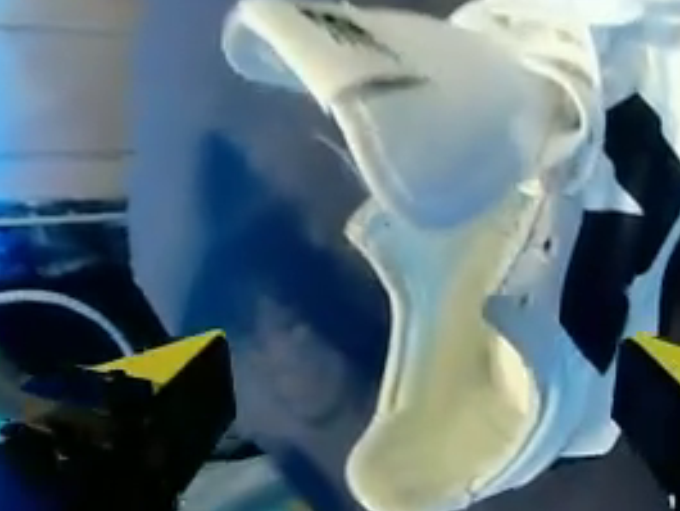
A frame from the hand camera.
**How far is the shoe at (596, 29) from where the picture was taken?**
About 123 mm.

**How far is point (26, 283) from where the picture was taken?**
About 1903 mm.

**How far is point (121, 311) from where the picture was taken?**
About 2195 mm.

**How far is point (170, 68) from where the picture was taken?**
About 662 mm.

**How far is point (242, 273) from where the picture was taken?**
About 542 mm.

**How far is point (103, 175) from where the picture was taken?**
About 1961 mm.

**At what distance from the camera does point (529, 245) appear?**
About 138 mm.

**How far does the camera sit from point (468, 299)?**
About 221 mm.

